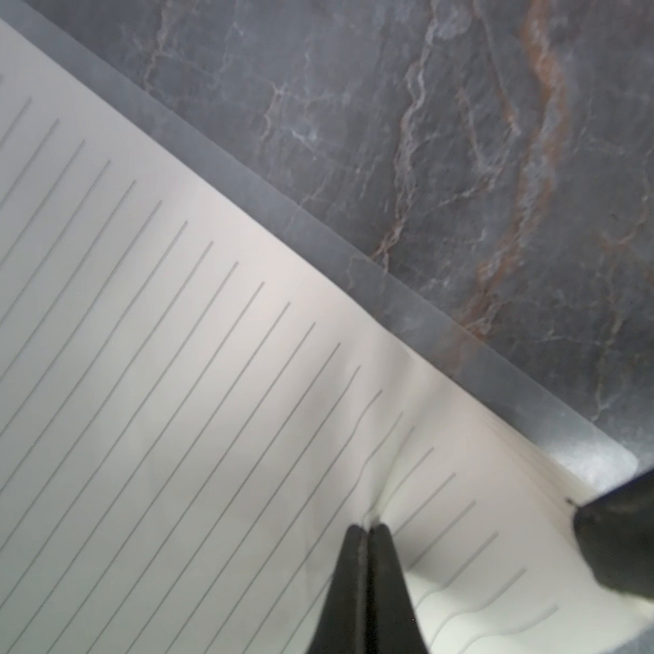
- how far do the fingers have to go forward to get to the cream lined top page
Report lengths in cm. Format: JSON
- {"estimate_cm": 1.6}
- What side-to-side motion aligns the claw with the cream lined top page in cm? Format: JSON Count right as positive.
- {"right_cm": -6.2}
